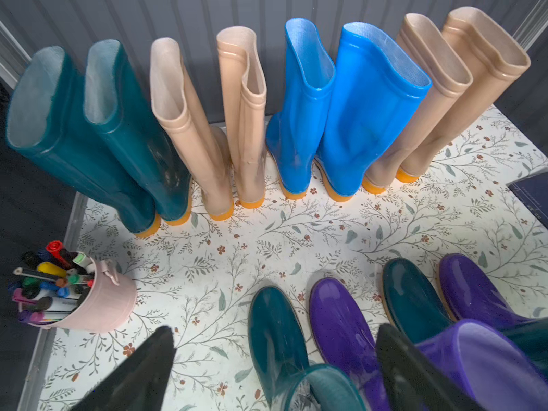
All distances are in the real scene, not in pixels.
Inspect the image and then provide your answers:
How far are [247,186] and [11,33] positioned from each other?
0.507 metres

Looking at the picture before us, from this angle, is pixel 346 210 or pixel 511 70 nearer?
pixel 511 70

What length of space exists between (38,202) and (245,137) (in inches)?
17.81

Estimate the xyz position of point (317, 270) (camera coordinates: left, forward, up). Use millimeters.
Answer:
(-82, 436, -114)

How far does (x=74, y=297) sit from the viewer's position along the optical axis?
1.006ft

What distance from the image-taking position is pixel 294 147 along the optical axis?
15.10 inches

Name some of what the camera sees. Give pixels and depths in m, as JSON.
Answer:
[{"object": "glossy dark teal rubber boot", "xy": [272, 349], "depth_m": 0.322}]

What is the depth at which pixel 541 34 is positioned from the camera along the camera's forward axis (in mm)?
599

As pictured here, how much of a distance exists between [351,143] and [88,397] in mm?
420

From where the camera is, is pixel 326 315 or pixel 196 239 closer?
pixel 326 315

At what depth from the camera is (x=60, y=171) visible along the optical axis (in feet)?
0.869

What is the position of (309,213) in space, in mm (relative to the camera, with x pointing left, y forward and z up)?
(-76, 495, -15)

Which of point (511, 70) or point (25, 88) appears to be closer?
point (25, 88)

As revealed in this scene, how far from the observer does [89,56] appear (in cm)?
29.4

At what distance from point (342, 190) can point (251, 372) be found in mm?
345

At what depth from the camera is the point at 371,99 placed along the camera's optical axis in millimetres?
334

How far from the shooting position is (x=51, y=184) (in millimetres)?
488

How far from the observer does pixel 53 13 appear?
0.412 metres
